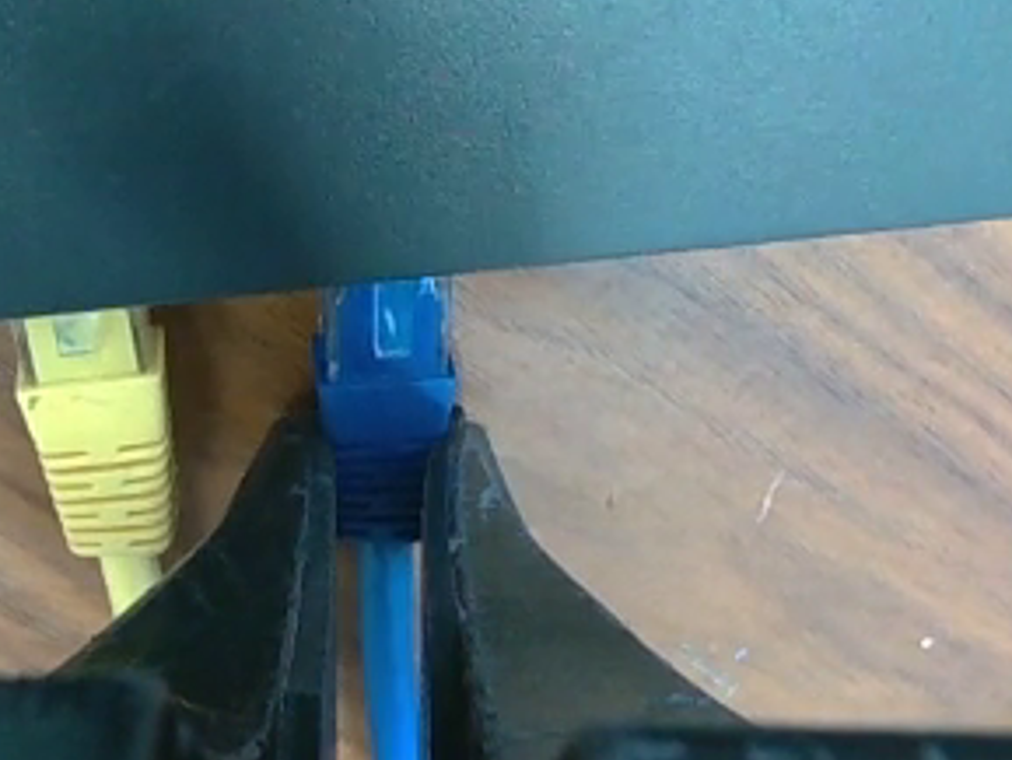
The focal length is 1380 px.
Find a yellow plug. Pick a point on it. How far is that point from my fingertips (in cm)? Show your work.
Where the fingertips would meet: pixel (379, 436), depth: about 14.9 cm
Yellow plug: pixel (89, 372), depth: about 12.8 cm
Forward = object depth - fingertip depth = 12.8 - 14.9 = -2.1 cm
Right of the fingertips: about -2.7 cm
Down from the fingertips: about -0.8 cm
Straight-line distance = sqrt(forward^2 + right^2 + down^2) = sqrt((-2.1)^2 + (-2.7)^2 + (-0.8)^2) = 3.5 cm
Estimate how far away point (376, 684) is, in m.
0.15
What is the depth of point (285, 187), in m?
0.11
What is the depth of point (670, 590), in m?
0.17
